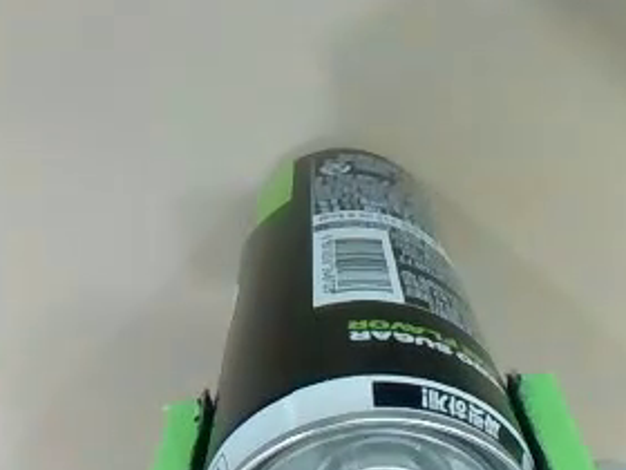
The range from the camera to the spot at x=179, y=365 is 10.8 inches.
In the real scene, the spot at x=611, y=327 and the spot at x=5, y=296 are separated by 8.2 inches, point to point.
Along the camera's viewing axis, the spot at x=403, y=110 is 9.5 inches out.
